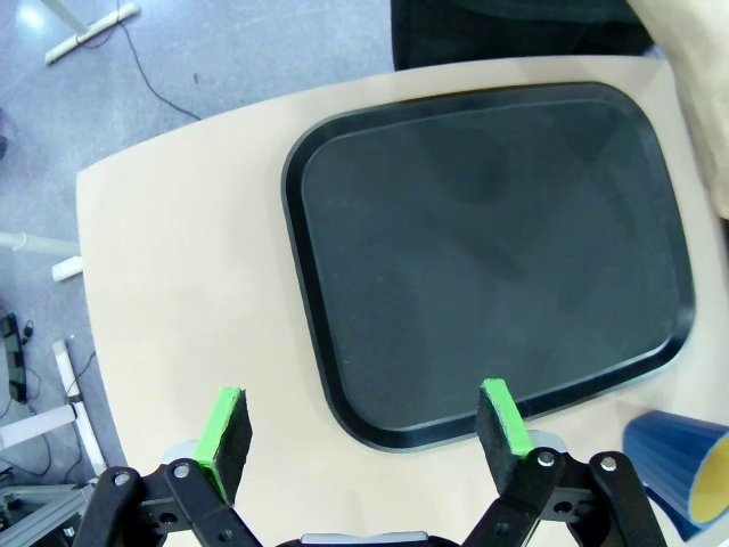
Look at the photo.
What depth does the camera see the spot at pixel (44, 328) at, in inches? About 47.1 inches.
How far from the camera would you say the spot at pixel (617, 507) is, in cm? About 7.0 centimeters.
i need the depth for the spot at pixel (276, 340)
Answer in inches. About 12.4 inches.
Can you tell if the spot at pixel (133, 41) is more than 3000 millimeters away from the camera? No.
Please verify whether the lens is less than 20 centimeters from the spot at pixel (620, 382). No.
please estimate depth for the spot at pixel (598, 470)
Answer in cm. About 8.3 centimeters.
